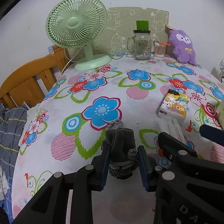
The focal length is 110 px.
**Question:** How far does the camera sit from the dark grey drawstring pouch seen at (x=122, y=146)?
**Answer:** 10.5 centimetres.

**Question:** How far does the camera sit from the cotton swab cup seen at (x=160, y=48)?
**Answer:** 41.4 centimetres.

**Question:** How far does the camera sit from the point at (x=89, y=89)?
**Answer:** 28.6 centimetres.

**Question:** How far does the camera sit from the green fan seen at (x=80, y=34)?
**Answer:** 27.0 centimetres.

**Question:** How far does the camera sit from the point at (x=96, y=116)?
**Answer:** 20.8 centimetres.

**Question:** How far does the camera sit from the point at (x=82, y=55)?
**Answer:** 51.6 centimetres.

